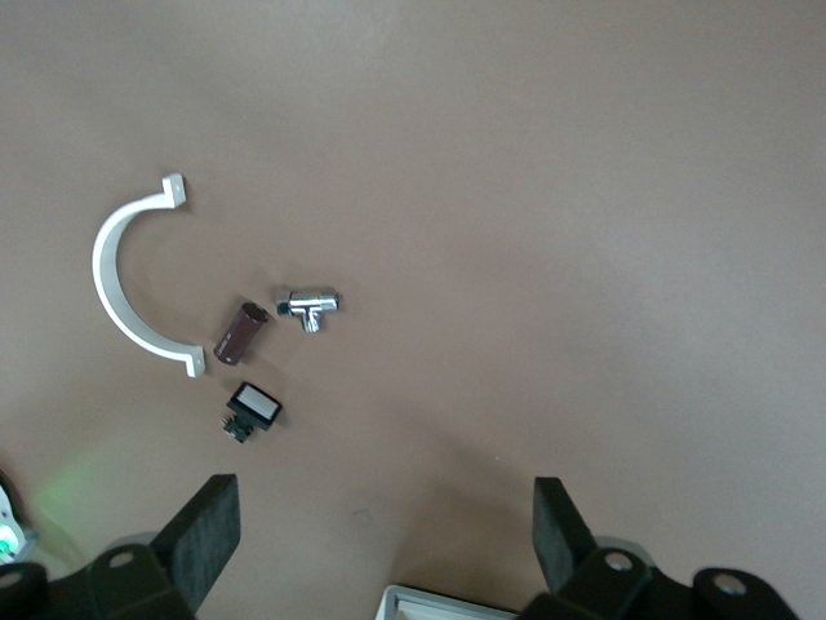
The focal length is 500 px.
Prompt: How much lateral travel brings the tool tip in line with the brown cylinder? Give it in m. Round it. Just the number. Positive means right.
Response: -0.16

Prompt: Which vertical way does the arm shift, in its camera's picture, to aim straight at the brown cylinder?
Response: up

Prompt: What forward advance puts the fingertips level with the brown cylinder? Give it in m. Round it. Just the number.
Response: 0.33

